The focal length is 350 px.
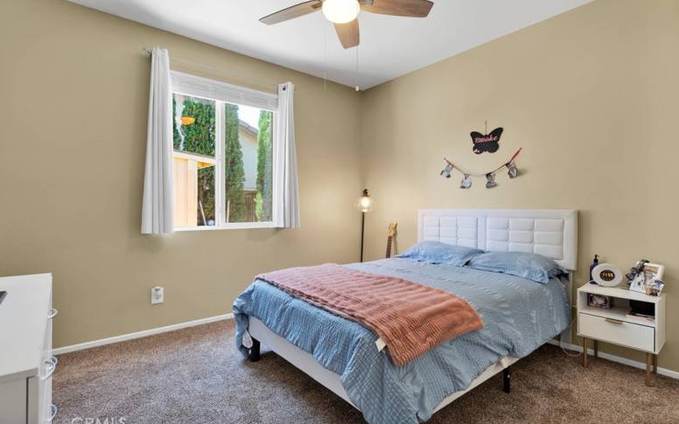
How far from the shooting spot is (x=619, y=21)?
2.73 meters

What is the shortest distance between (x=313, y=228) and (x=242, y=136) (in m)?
1.39

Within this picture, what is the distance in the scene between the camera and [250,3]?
2833mm

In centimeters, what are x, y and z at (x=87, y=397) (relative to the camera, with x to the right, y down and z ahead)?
(-156, 115, 216)

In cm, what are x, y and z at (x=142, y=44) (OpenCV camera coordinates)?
(-178, -151, 315)

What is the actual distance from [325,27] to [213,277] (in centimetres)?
267

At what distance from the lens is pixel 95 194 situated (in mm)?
2927

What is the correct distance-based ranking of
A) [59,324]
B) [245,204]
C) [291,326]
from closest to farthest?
[291,326] → [59,324] → [245,204]

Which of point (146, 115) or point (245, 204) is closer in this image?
point (146, 115)

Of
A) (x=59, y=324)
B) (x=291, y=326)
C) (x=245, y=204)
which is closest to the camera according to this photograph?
(x=291, y=326)

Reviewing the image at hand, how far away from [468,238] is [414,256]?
584 mm

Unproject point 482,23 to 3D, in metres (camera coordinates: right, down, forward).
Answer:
(1.28, -1.69, 3.15)

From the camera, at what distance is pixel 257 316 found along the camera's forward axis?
2565mm

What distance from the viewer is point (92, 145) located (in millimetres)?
2908

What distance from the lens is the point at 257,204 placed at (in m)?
4.03

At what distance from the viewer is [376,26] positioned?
318 cm

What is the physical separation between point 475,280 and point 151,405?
2314mm

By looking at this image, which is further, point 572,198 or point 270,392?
point 572,198

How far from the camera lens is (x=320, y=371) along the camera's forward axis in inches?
80.2

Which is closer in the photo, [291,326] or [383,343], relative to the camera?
[383,343]

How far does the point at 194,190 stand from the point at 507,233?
3.11 metres

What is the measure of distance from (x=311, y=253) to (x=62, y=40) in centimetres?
311

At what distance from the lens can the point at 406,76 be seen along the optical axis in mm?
4323
